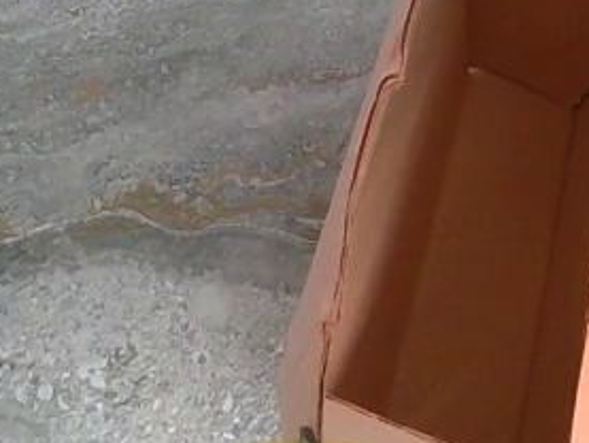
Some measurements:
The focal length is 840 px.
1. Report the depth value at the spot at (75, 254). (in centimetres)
22.7 cm
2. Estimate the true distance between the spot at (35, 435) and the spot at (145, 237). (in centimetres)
5.8 cm
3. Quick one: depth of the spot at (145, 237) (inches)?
9.1 in
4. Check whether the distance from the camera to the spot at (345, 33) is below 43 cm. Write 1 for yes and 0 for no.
1
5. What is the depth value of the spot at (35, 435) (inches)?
8.2 in
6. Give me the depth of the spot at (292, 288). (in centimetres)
23.3 cm
